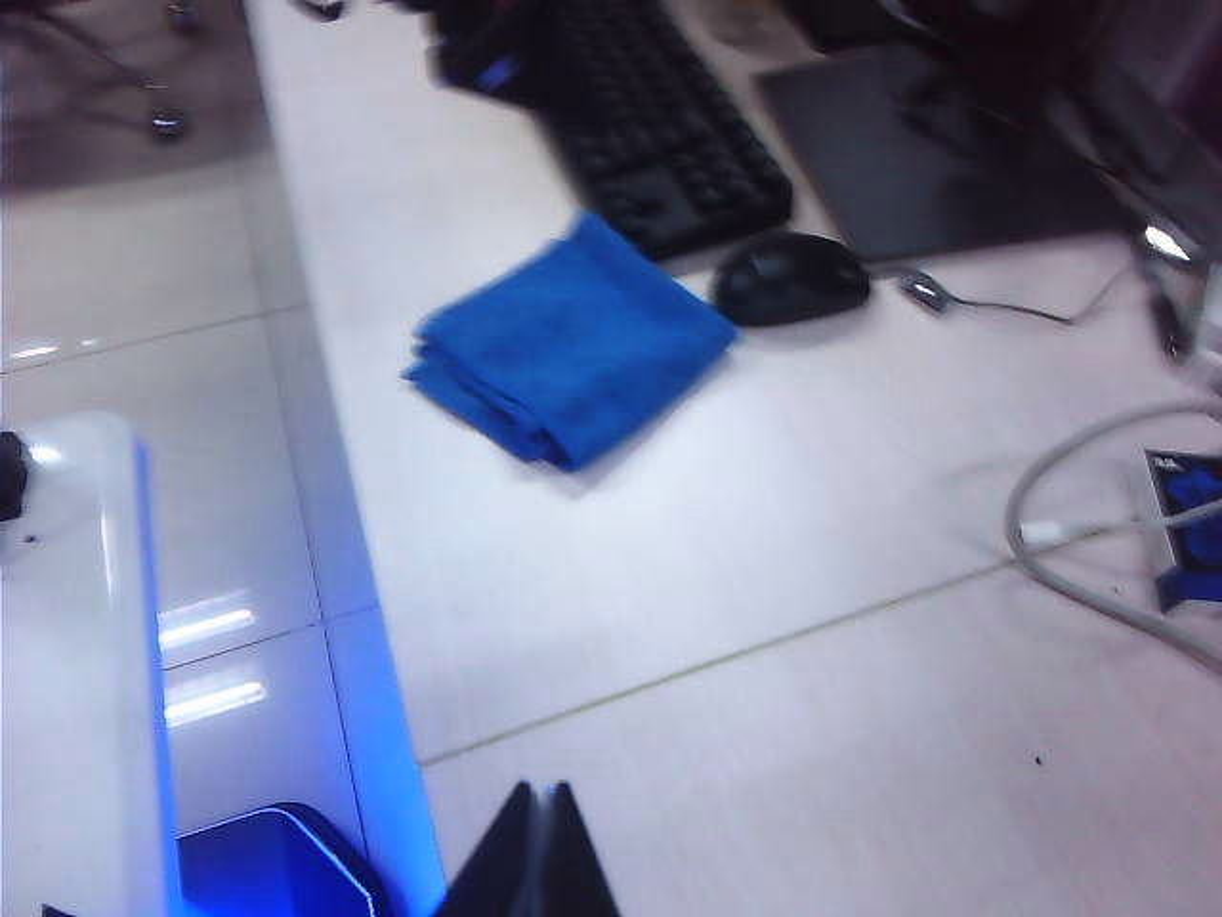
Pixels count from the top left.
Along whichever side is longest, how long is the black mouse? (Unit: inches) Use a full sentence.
The span of the black mouse along its longest direction is 4 inches.
